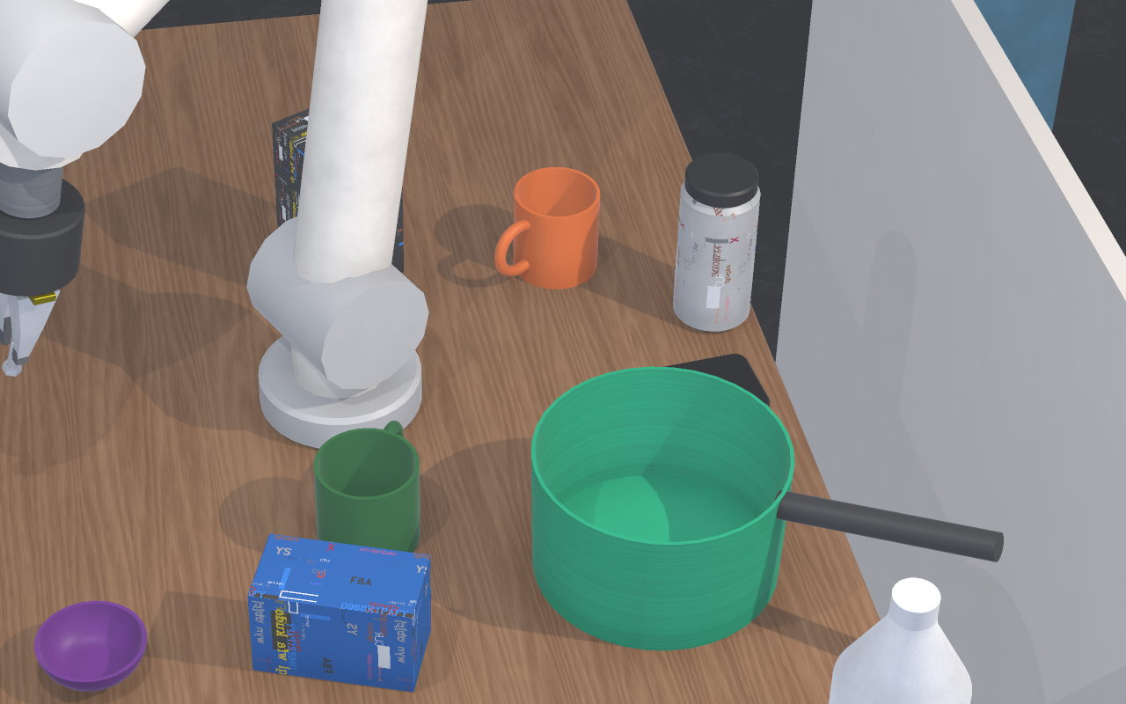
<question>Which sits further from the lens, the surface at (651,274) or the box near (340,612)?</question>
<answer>Probably the surface at (651,274).</answer>
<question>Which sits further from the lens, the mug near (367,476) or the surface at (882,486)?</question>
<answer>Probably the surface at (882,486).</answer>
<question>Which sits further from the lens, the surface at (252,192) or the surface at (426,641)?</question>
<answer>Probably the surface at (252,192).</answer>
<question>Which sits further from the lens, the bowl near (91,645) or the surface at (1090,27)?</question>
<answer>Probably the surface at (1090,27).</answer>
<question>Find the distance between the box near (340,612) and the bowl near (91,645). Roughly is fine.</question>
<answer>About 0.2 m apart.</answer>
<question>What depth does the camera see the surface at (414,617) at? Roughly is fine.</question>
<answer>Roughly 1.9 m.</answer>
